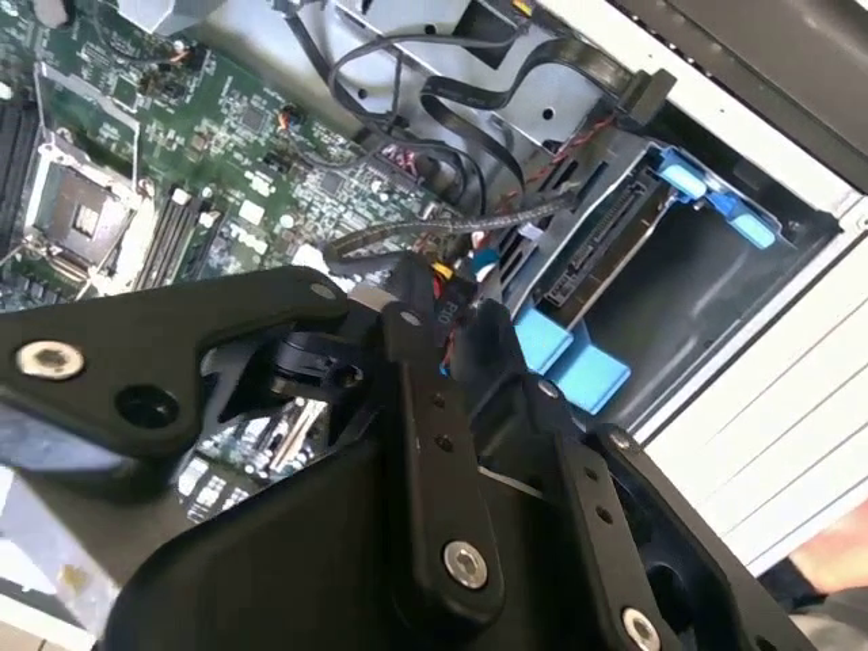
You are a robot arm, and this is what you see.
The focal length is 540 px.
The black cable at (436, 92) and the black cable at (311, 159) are one hundred forty-nine millimetres apart.
